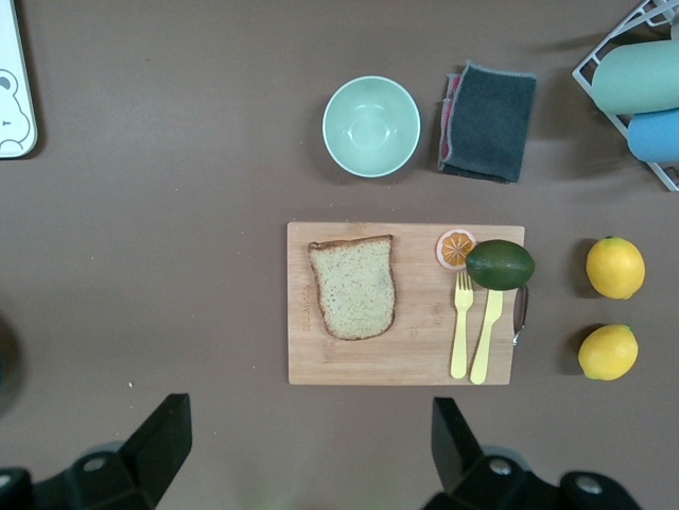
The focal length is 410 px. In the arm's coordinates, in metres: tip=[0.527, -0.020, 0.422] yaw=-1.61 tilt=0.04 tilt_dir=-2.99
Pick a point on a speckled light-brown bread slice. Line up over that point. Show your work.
Speckled light-brown bread slice: pixel (352, 270)
Where the gripper would land: (329, 256)
Error right in the image ≈ 0.032 m
Error up in the image ≈ -0.019 m
Image right, in the arm's axes = (cos(yaw), sin(yaw)) = (cos(-1.61), sin(-1.61)) = (-0.039, -0.999)
Image up, in the arm's axes = (-sin(yaw), cos(yaw)) = (0.999, -0.039)
Move = error right × image right + error up × image up = 0.032 × (-0.039, -0.999) + (-0.019) × (0.999, -0.039) = (-0.020, -0.031) m
New position = tip + move = (0.527, -0.020) + (-0.020, -0.031) = (0.507, -0.051) m
Length of the move = √((-0.020)² + (-0.031)²) = 0.037 m
Lined up before the move (within 0.02 m)? 0.037 ≥ 0.02, so no
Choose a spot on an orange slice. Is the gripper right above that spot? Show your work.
Orange slice: pixel (456, 243)
Where the gripper would land: (329, 256)
Error right in the image ≈ 0.177 m
Error up in the image ≈ 0.015 m
Image right, in the arm's axes = (cos(yaw), sin(yaw)) = (cos(-1.61), sin(-1.61)) = (-0.039, -0.999)
Image up, in the arm's axes = (-sin(yaw), cos(yaw)) = (0.999, -0.039)
Move = error right × image right + error up × image up = 0.177 × (-0.039, -0.999) + 0.015 × (0.999, -0.039) = (0.008, -0.177) m
New position = tip + move = (0.527, -0.020) + (0.008, -0.177) = (0.535, -0.197) m
Length of the move = √(0.008² + (-0.177)²) = 0.177 m
Lined up (within 0.02 m)? 0.177 ≥ 0.02, so no
